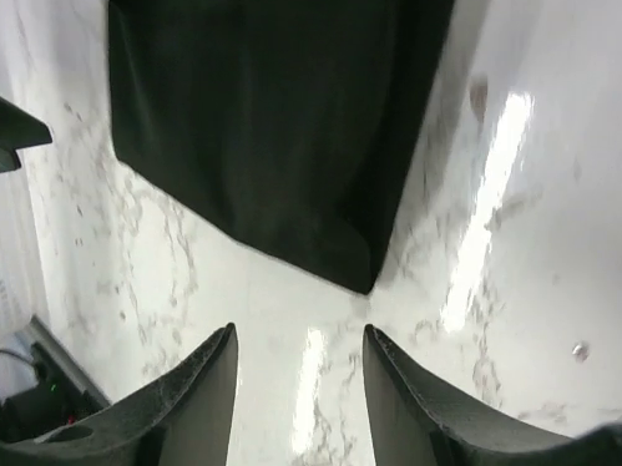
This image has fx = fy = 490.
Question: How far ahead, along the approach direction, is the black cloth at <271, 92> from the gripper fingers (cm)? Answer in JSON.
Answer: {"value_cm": 12.1}

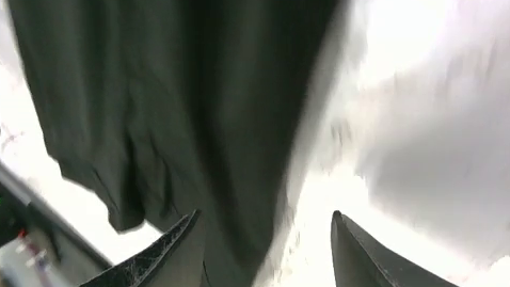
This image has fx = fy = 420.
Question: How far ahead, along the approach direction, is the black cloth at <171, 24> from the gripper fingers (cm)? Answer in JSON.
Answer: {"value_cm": 6.4}

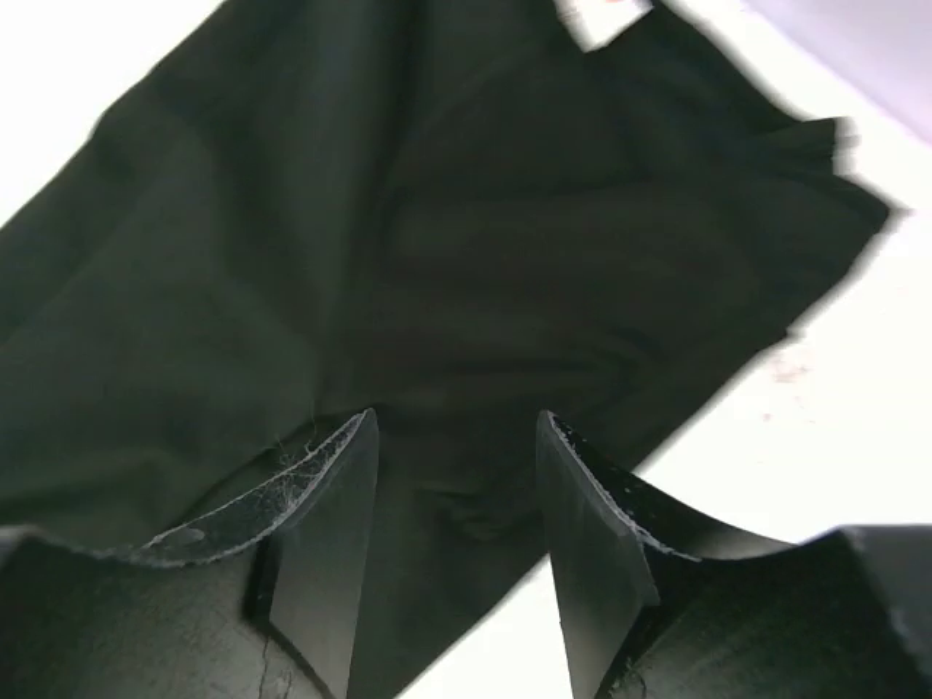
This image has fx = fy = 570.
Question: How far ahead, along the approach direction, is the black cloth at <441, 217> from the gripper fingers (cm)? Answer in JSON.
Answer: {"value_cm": 9.1}

